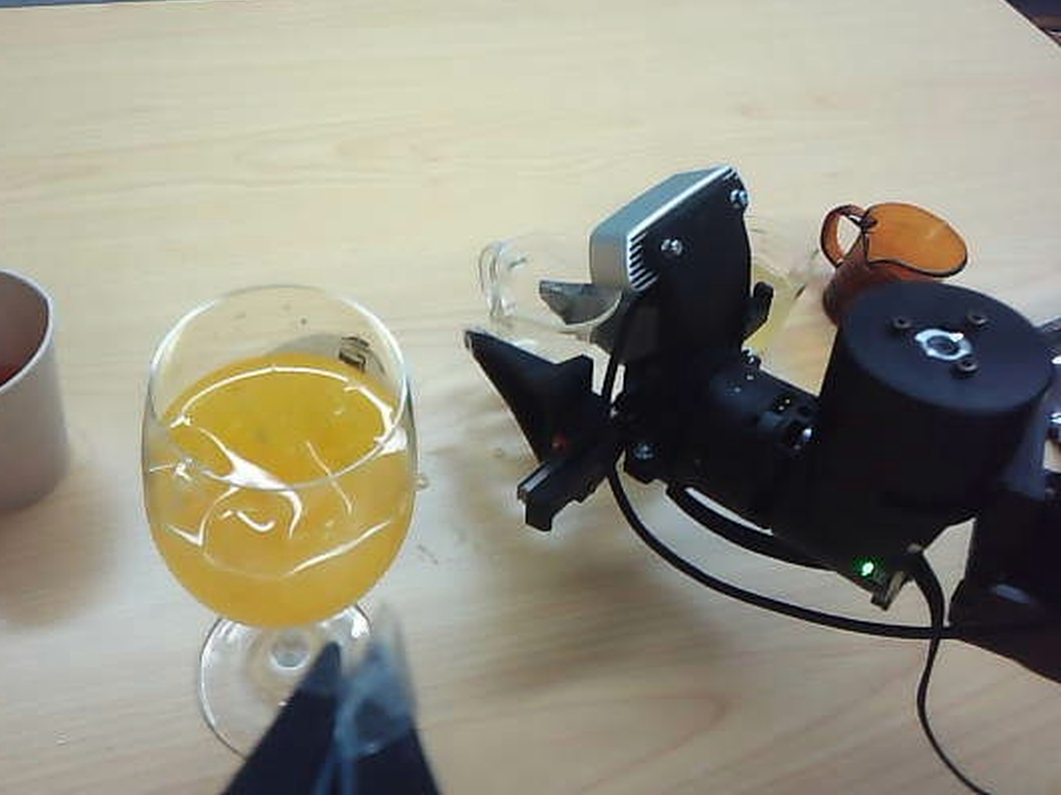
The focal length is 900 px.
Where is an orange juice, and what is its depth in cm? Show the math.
Location: (276, 460)
Endpoints: (278, 352), (278, 626)
Size in pixels = 626 − 352 = 274 px
Real size ≈ 7.5 cm
Depth = focal length × real size / size in pixels = 900 × 7.5 / 274 = 24.6 cm
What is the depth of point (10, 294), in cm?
38.3
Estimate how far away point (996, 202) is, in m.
0.640
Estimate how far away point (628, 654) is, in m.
0.397
